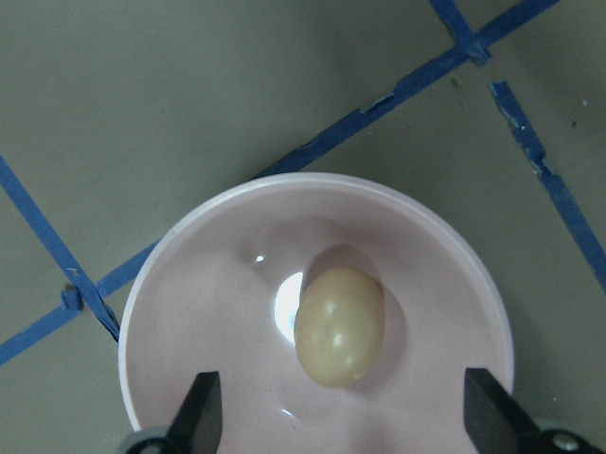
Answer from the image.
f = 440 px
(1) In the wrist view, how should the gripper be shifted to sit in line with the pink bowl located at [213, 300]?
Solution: That's 0.057 m left and 0.017 m up.
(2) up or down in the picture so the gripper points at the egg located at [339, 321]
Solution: It's up.
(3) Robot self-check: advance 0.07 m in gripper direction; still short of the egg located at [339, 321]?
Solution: no
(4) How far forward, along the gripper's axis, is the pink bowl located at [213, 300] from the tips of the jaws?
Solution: Around 0.053 m to go.
